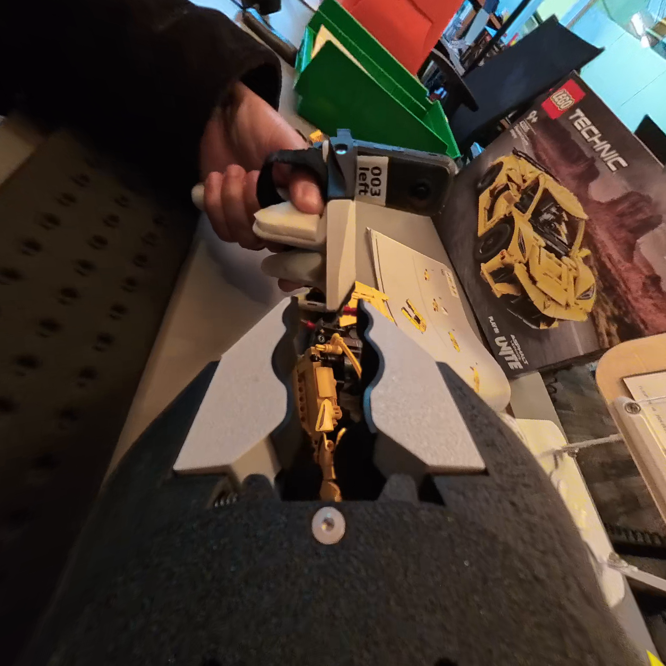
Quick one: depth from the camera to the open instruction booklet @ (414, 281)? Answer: 42.0cm
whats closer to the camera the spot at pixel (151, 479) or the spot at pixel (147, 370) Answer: the spot at pixel (151, 479)
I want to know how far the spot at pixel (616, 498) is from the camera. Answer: 207.2cm
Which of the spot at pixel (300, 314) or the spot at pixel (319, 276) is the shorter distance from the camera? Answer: the spot at pixel (319, 276)
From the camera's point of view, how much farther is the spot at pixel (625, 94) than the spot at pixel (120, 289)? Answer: 315.4cm
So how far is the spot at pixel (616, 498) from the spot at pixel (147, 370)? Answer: 315.7cm
